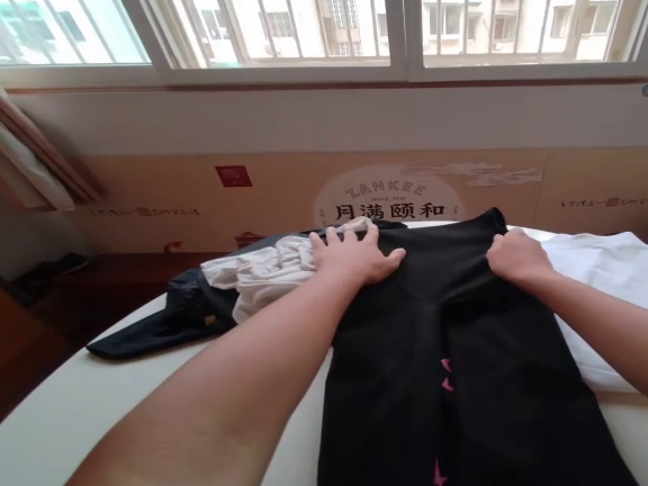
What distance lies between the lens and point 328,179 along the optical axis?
4.524 feet

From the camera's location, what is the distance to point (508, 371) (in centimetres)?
30.4

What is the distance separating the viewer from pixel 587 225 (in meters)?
1.26

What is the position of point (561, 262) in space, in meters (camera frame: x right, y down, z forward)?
(0.349, 0.039, 0.466)

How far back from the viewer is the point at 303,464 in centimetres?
27.2

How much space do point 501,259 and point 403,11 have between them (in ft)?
3.58

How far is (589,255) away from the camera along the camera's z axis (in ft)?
1.51

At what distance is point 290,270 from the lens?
1.562 feet

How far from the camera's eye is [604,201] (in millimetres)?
1164

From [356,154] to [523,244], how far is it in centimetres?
98.3

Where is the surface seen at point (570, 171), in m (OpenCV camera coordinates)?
(0.880, -0.353, 1.137)

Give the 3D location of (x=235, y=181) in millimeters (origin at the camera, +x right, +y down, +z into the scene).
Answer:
(-305, -297, 1474)

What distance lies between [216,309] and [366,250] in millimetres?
204

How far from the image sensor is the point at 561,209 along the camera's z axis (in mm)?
1232

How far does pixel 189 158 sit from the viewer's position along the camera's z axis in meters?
1.44

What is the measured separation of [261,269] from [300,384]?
0.24 meters
